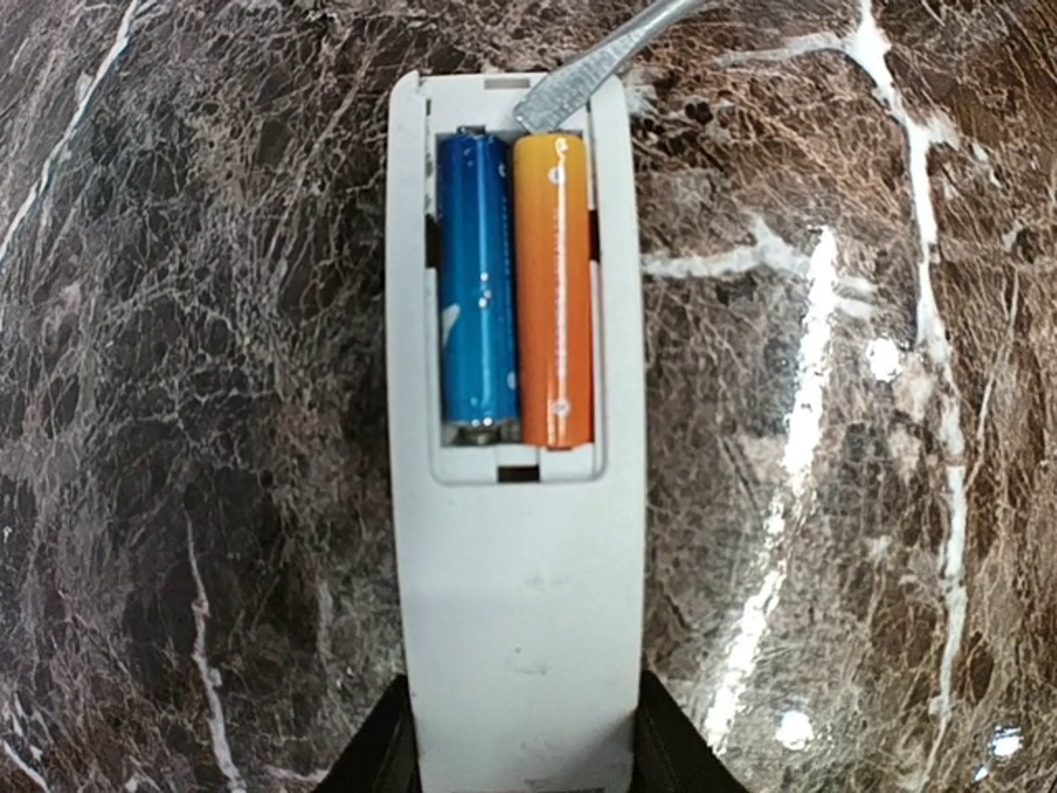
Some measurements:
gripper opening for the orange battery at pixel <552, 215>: 0.010 meters
